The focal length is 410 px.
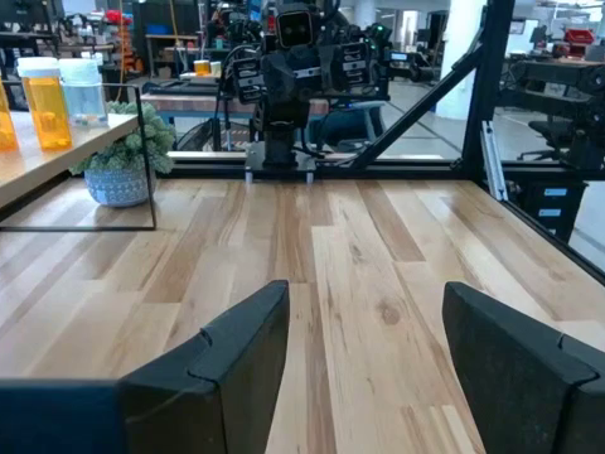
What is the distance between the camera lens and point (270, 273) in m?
0.45

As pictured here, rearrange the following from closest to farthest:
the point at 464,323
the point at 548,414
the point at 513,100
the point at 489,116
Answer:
1. the point at 548,414
2. the point at 464,323
3. the point at 489,116
4. the point at 513,100

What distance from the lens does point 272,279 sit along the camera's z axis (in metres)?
0.44

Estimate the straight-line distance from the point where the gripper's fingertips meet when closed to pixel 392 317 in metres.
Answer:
0.29

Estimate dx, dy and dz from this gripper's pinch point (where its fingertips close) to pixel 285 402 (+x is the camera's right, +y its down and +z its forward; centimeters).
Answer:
(-3.1, 10.5, 18.3)

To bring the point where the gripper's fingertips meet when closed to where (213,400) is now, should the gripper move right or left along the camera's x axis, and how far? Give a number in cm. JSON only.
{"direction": "left", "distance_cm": 3.1}

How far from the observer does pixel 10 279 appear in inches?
17.40

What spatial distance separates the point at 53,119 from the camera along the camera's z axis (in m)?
0.34

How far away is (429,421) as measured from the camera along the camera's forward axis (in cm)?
27.2

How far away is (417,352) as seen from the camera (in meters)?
0.33

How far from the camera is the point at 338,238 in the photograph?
20.86 inches

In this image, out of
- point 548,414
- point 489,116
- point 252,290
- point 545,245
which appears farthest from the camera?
point 489,116

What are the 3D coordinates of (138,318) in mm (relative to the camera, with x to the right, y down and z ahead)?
(-148, 83, 380)

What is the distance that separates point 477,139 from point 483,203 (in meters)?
0.14

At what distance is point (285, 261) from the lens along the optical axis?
0.47 metres

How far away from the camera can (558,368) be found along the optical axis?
2.34 inches

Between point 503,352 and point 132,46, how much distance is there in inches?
209.24

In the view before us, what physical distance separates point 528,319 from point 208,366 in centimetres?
6.1

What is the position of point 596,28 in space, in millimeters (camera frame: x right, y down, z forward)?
(2544, -1720, 3306)

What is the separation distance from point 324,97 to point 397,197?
201 millimetres

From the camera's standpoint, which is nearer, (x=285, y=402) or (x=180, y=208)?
(x=285, y=402)

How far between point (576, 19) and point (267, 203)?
400.8cm

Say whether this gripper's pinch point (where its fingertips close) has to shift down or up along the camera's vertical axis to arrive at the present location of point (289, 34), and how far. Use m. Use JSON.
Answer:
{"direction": "up", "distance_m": 0.265}

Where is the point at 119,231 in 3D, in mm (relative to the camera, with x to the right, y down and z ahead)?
(-236, 6, 549)

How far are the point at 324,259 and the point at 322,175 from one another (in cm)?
30.0

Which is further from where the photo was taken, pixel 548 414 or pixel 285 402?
pixel 285 402

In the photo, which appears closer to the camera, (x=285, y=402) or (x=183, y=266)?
(x=285, y=402)
